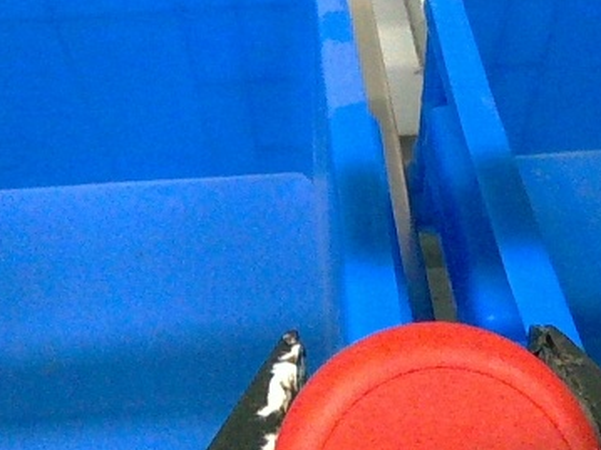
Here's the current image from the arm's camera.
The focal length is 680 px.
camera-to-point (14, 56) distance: 35.9 centimeters
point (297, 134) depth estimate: 40.8 centimeters
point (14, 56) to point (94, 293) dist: 13.6 centimeters
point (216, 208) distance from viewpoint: 42.3 centimeters
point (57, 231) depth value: 42.1 centimeters
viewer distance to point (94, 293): 39.7 centimeters
